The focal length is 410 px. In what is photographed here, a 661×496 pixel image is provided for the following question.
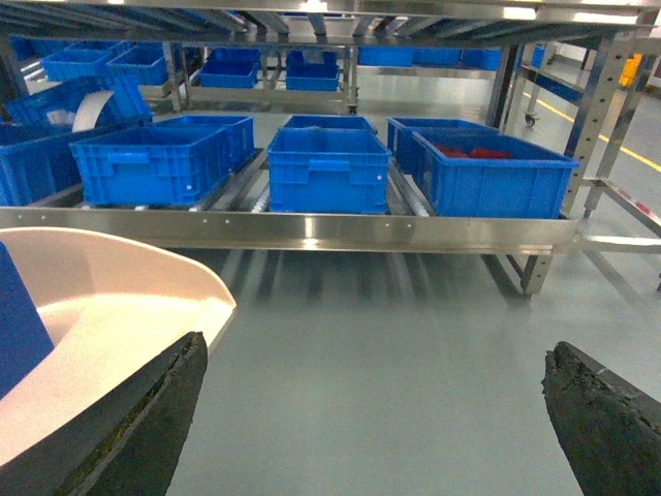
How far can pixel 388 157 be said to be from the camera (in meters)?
1.036

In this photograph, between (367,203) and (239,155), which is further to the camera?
(239,155)

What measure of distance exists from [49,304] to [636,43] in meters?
1.266

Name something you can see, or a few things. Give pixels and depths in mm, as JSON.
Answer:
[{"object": "tray", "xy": [124, 299], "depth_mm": 296}]

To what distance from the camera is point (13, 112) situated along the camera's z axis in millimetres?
1429

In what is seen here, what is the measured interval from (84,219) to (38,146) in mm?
236

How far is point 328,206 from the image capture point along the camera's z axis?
1.089 m

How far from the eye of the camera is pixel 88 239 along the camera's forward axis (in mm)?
278

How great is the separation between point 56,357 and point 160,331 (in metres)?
0.063

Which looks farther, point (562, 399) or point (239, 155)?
point (239, 155)

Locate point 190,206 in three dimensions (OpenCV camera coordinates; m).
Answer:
(-0.417, -0.132, 1.149)

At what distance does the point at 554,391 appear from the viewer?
95 mm

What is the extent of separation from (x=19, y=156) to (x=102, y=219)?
0.821 ft

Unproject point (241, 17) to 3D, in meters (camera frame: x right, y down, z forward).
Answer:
(-0.252, -0.600, 1.044)

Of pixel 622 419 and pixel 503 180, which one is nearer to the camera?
pixel 622 419

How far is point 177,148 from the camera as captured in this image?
3.516ft

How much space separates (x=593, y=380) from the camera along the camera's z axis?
0.083m

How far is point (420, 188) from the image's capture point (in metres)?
1.315
